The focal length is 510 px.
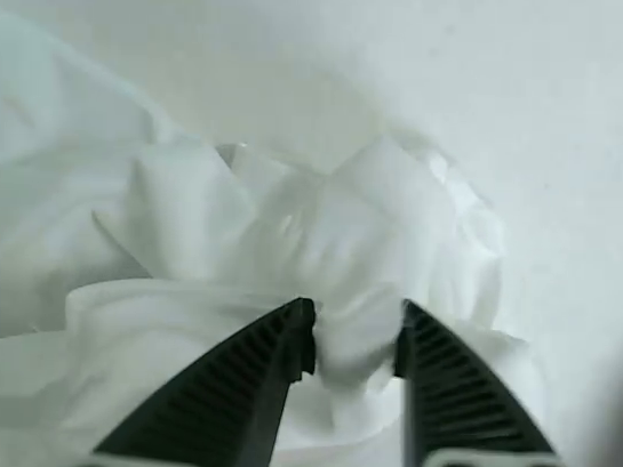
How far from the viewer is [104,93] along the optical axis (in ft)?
0.549

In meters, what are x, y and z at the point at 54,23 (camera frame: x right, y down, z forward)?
(-0.079, -0.065, 0.166)

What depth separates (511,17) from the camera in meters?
0.163

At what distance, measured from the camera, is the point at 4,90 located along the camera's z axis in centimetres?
16.8

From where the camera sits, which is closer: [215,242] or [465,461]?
[465,461]

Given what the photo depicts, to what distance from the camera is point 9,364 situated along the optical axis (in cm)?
16.8

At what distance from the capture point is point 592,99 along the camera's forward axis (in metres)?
0.166

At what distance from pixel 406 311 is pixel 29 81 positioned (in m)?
0.136

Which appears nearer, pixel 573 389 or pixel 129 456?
pixel 129 456

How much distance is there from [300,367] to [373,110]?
87mm

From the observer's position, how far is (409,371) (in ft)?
0.349

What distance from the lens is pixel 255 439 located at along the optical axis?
9.4 cm

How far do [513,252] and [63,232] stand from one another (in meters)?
0.147

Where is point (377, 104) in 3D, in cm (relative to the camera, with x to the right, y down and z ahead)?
(2.2, -4.2, 16.7)

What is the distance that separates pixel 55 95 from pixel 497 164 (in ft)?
0.471

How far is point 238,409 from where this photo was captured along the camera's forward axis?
95 mm

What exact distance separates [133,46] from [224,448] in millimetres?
130

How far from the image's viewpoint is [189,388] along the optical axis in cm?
9.9

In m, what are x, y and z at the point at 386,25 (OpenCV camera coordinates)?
(0.024, -0.066, 0.164)

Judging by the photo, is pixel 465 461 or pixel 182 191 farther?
pixel 182 191
